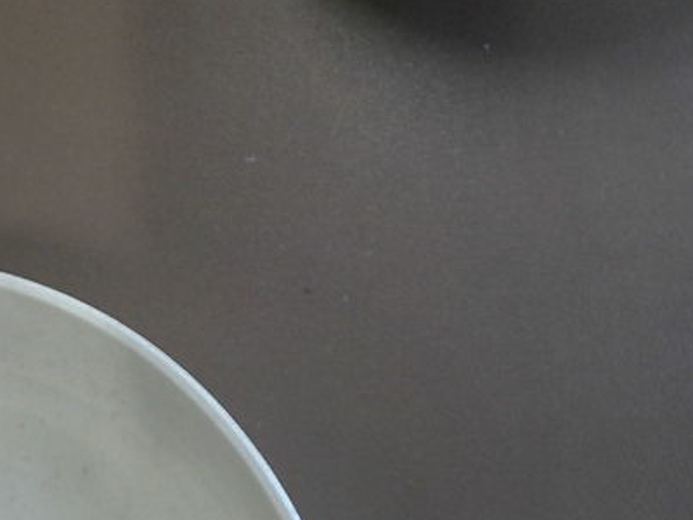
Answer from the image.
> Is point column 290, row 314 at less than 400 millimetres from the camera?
Yes
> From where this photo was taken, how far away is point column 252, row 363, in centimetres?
Point column 252, row 363 sits about 18.2 centimetres away.
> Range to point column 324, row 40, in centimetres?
I'd say 19.7 centimetres.
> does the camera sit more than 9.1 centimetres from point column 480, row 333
Yes
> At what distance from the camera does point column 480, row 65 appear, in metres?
Close to 0.195 metres.
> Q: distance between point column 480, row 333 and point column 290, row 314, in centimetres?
4.3 centimetres or so.
